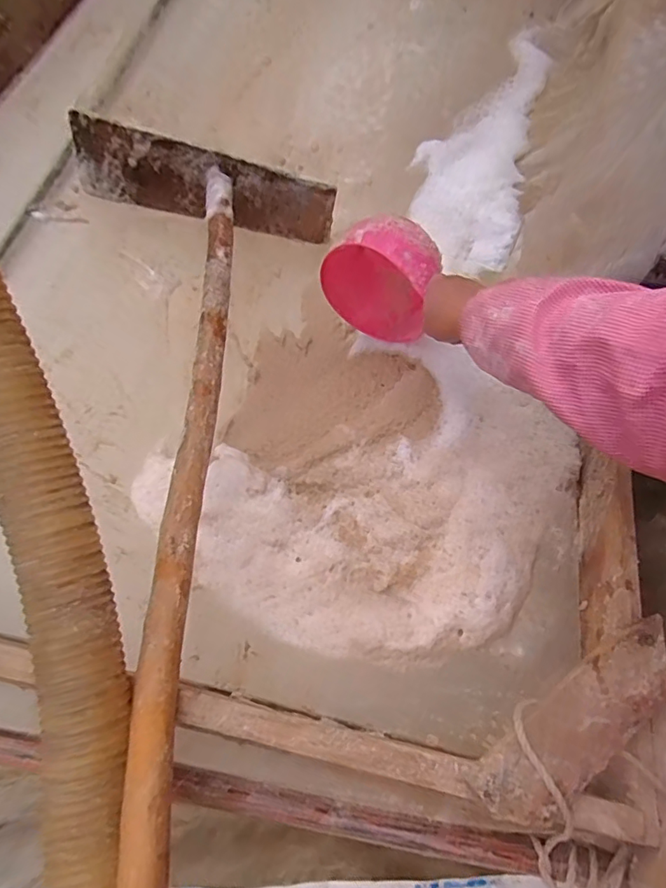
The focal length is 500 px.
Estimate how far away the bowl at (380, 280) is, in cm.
64.7
